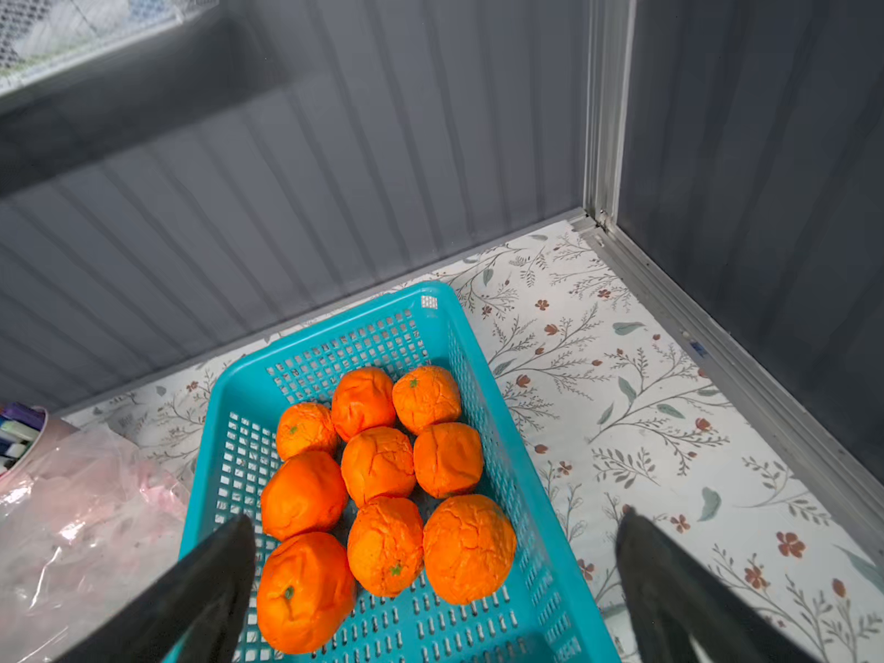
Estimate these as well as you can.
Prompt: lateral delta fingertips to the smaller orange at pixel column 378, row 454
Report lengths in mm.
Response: 58 mm to the left

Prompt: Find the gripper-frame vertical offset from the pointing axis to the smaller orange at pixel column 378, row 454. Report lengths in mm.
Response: 154 mm down

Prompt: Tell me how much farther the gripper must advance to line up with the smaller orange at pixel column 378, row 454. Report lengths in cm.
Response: 18.4 cm

